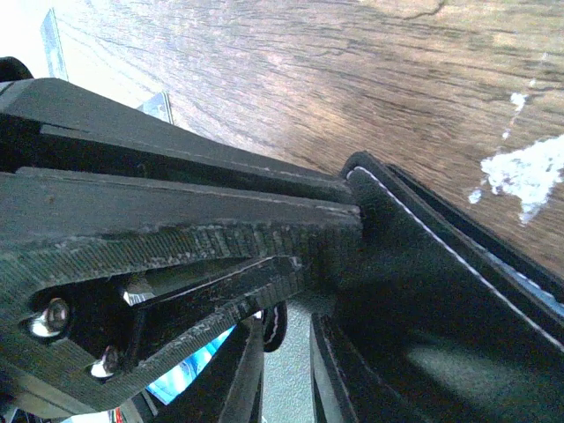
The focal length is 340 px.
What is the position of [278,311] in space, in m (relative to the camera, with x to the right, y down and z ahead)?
(0.000, 0.034, 0.117)

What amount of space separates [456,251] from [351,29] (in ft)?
0.216

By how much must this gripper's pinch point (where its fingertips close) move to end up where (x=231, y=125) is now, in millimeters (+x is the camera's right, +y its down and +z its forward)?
(-22, -70, 46)

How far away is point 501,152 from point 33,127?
0.098m

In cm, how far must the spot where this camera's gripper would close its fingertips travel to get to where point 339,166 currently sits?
5.2

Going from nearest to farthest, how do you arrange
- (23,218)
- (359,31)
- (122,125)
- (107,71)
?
(23,218) < (122,125) < (359,31) < (107,71)

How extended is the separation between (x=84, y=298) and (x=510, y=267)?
0.089m

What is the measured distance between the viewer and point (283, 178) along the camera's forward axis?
7.5 cm

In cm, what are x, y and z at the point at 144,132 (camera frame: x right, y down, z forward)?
(-2.9, -1.7, 7.2)

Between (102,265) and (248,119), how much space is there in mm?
90

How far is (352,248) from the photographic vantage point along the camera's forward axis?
7.7 cm

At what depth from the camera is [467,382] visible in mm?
69

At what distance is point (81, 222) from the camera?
5.4cm

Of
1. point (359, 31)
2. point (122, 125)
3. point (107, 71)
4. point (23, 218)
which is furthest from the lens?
point (107, 71)

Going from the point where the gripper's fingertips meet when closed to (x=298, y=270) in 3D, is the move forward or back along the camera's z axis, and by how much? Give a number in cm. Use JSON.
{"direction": "back", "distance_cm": 1.7}

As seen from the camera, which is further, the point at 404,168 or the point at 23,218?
the point at 404,168

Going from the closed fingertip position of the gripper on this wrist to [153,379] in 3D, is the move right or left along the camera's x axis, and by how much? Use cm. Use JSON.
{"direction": "left", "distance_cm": 3.4}

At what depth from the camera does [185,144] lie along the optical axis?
0.073m

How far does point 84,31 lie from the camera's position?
0.791 feet

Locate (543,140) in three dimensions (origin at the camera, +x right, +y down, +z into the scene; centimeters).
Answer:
(5.3, -1.4, 6.9)

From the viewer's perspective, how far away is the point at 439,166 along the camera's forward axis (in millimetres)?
85

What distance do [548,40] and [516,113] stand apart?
0.014m

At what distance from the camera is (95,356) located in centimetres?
7.3

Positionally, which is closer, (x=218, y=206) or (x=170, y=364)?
(x=218, y=206)

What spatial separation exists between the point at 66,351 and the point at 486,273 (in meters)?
0.083

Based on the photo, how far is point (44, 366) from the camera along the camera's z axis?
0.218 feet
